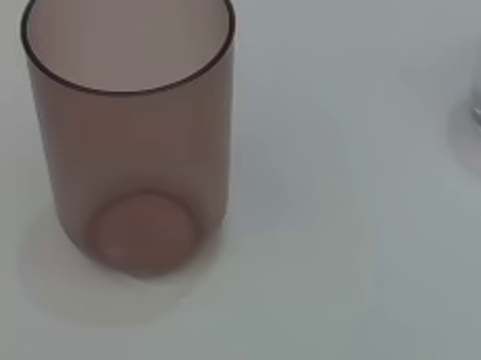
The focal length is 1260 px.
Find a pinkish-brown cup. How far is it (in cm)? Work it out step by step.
Location: (130, 115)
Edge pixels: (37, 110), (230, 119)
Span in pixels = √((230 − 37)² + (119 − 110)²) = 193 px
Real span ≈ 6.7 cm
Distance = focal length × real span ÷ span in pixels = 1260 × 6.7 ÷ 193 = 43.7 cm
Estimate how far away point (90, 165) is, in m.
0.429
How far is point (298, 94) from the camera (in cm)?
54.3
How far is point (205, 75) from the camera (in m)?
0.405
